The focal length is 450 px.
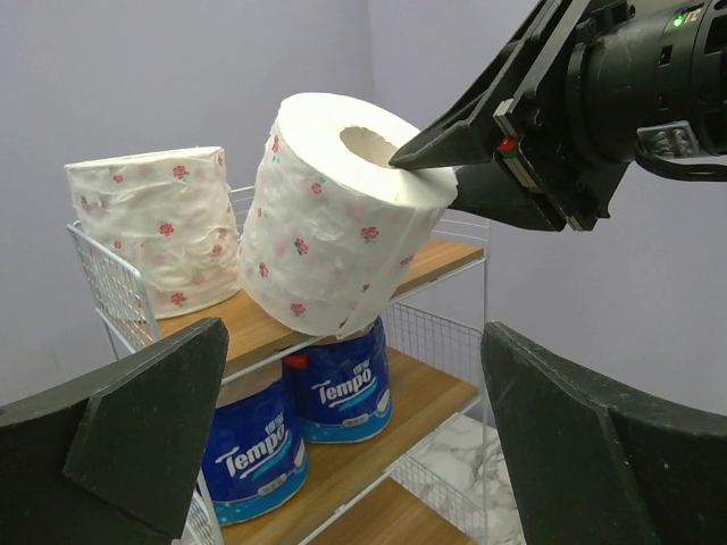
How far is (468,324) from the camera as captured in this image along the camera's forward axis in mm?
767

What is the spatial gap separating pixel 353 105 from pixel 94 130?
367 millimetres

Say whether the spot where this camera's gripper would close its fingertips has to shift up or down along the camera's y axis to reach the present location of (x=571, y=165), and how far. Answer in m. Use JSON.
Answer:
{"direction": "up", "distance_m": 0.069}

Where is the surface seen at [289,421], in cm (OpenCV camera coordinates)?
(-6.2, 11.6, 35.7)

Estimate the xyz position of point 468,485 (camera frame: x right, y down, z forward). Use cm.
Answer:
(15.5, 31.5, 67.2)

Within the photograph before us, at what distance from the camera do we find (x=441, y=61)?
649 mm

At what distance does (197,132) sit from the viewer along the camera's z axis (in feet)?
1.832

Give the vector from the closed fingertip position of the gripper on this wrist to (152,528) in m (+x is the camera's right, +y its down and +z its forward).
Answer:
(-0.040, 0.035, -0.054)

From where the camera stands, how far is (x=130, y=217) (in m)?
0.302

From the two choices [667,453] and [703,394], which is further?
[703,394]

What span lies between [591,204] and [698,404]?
51.4cm

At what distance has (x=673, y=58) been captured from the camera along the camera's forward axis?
0.151 metres

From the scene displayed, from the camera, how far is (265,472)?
34.2 centimetres

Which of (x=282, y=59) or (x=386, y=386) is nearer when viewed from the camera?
(x=386, y=386)

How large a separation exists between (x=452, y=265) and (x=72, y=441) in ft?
1.148

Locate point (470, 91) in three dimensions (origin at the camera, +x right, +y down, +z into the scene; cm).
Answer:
(5.5, -9.8, 23.2)

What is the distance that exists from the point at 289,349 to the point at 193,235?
0.113 m

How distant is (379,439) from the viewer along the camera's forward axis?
1.385 ft

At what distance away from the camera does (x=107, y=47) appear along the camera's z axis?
0.474m

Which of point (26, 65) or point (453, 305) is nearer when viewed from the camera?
point (26, 65)

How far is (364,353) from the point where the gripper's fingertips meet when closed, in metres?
0.249

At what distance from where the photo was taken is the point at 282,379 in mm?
350

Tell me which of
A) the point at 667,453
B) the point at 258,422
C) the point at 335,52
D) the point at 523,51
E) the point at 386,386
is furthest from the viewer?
the point at 335,52

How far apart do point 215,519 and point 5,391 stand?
32.1 cm

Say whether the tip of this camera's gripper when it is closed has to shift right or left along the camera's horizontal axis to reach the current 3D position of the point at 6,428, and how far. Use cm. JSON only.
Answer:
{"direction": "left", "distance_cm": 3.9}

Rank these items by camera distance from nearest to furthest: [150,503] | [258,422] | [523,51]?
1. [150,503]
2. [523,51]
3. [258,422]

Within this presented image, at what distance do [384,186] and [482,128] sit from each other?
0.056 m
